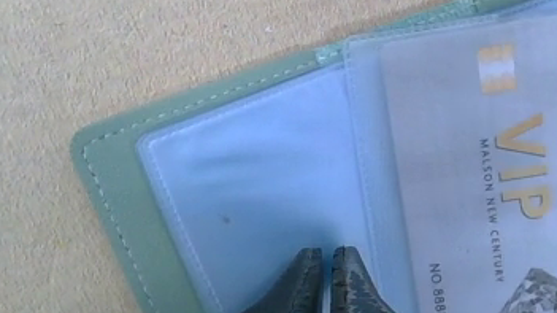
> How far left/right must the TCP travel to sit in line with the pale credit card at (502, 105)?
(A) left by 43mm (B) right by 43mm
(B) right by 43mm
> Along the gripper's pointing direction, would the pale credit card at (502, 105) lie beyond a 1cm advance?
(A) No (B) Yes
(B) Yes
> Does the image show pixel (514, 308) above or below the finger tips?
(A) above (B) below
(B) below
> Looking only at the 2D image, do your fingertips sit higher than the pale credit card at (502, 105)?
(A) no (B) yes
(A) no
